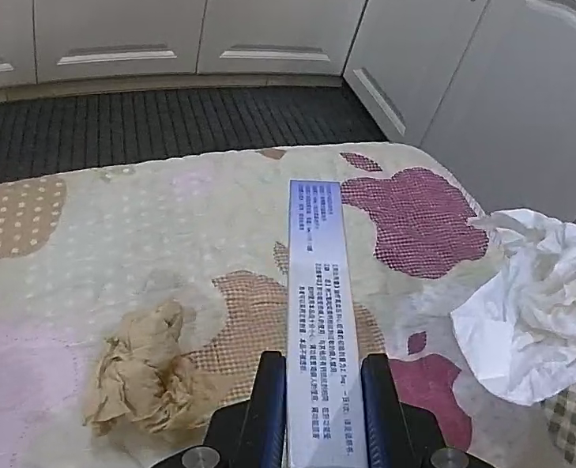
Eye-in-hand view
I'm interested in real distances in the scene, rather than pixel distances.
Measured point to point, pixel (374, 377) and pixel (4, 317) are 23.8 cm apart.
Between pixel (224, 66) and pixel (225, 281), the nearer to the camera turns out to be pixel (225, 281).
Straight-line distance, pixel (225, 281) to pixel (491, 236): 22.8 cm.
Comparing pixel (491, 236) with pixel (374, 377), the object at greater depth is pixel (491, 236).
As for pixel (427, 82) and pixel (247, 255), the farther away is pixel (427, 82).
